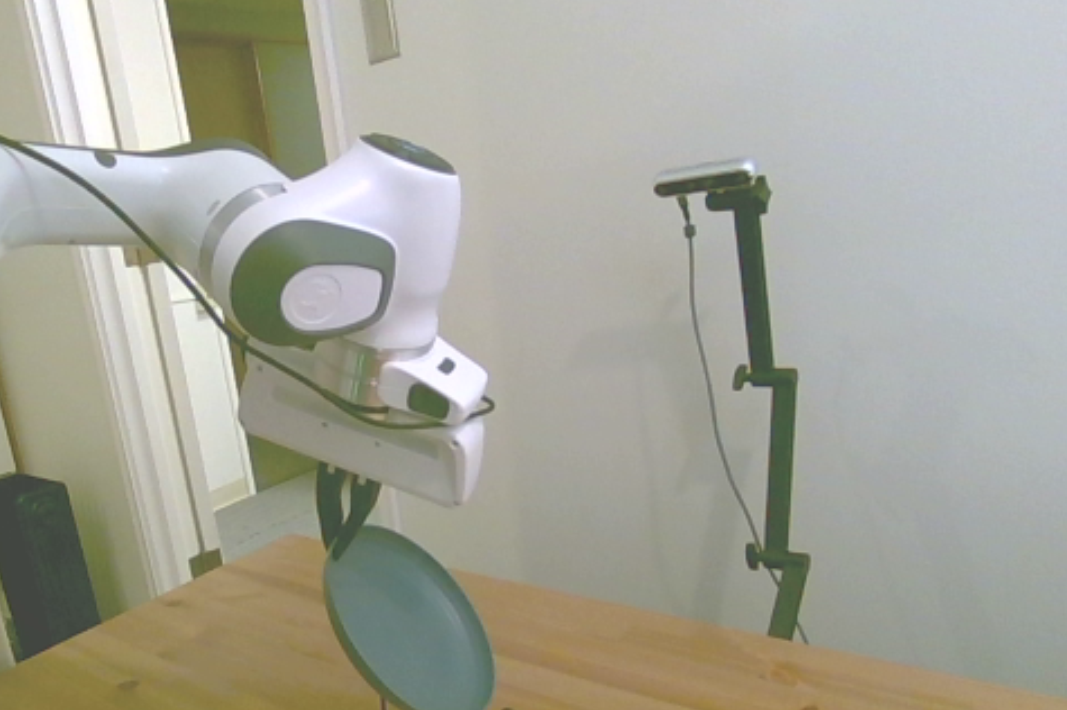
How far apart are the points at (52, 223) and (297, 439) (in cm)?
24.3
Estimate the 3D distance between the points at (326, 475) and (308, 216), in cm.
24.9
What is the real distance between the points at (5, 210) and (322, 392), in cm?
26.4
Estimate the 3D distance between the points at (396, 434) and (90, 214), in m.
0.261
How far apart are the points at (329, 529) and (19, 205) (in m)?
0.350
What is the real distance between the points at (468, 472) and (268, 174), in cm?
25.3
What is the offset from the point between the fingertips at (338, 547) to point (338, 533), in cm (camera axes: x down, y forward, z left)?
-1.3, -0.9, -0.1
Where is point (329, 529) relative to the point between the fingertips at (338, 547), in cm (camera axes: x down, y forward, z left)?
-1.8, -2.0, 0.6
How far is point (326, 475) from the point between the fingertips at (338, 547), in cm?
7.8
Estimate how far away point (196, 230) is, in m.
0.566
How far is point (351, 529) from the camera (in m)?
0.738
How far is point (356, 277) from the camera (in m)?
0.549
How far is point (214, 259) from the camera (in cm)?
54.6
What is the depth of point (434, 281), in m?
0.605
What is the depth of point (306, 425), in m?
0.697
